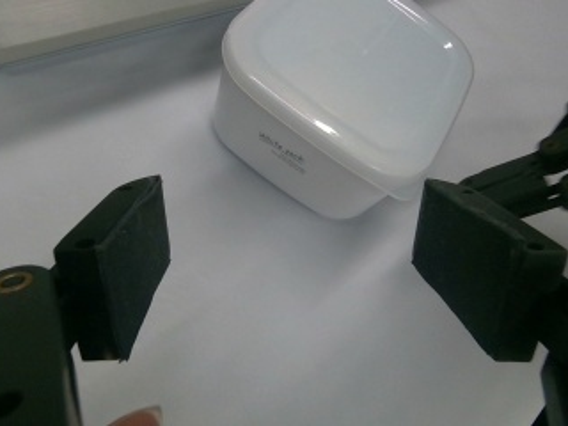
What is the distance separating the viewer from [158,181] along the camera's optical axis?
3.98 inches

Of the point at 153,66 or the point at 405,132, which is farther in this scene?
the point at 153,66

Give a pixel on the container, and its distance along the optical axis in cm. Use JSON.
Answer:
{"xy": [347, 98], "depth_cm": 17.0}

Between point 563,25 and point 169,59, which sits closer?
point 169,59

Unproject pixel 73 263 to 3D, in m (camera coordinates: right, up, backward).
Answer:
(-0.040, -0.009, -0.070)

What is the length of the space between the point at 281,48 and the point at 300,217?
3.46 inches

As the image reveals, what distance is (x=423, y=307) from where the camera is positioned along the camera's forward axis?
0.216 meters

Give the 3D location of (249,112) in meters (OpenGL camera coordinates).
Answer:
(-0.016, 0.045, -0.172)

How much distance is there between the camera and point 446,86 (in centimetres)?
19.7

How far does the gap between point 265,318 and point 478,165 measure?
19.7 cm

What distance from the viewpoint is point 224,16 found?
260mm

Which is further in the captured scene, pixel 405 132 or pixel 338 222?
pixel 338 222

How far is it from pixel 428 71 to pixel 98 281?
186 millimetres

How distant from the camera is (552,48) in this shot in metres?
0.391

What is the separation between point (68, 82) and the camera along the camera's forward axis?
19.9cm

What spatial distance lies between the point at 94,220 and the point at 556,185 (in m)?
0.179

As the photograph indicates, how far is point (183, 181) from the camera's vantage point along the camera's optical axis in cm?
19.8

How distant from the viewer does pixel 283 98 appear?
159 millimetres
